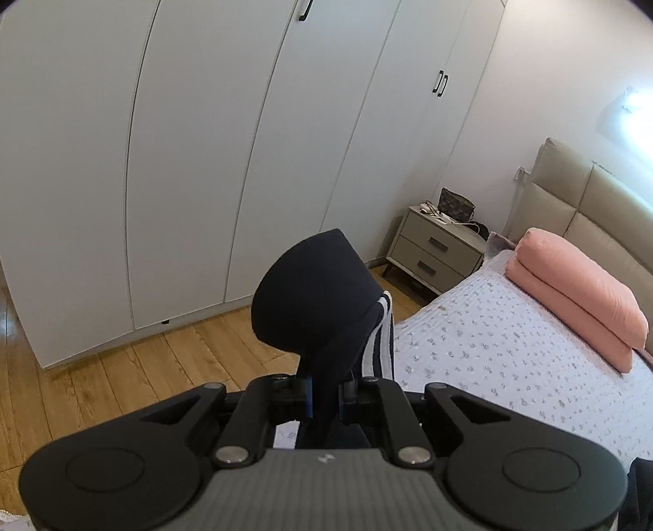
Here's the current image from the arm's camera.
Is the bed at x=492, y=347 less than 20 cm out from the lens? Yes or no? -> No.
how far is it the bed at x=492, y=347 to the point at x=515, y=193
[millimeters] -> About 1419 mm.
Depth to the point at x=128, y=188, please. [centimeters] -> About 64.0 cm.
